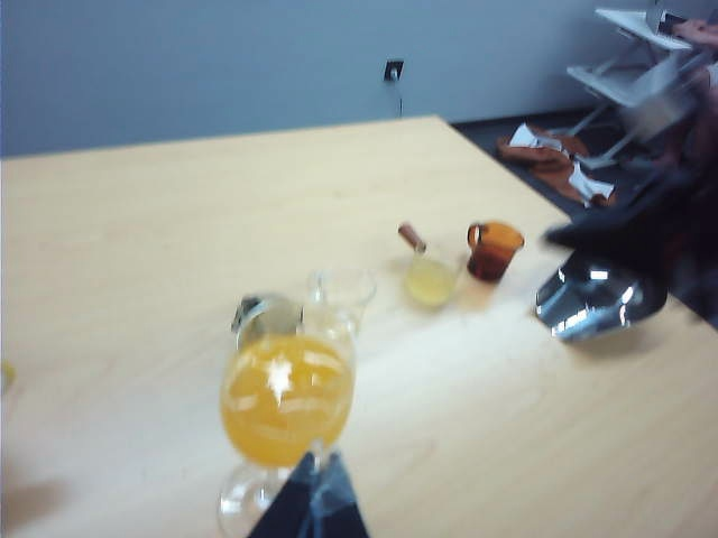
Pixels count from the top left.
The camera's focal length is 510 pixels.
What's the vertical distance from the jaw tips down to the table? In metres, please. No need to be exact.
The drop is 0.32 metres.
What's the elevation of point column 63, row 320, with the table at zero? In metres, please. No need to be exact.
Its height is 0.00 metres.
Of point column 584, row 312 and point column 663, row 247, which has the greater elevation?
It's point column 663, row 247.
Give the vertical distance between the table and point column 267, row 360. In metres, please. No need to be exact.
It's 0.17 metres up.
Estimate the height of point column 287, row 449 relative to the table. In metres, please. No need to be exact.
Its height is 0.16 metres.
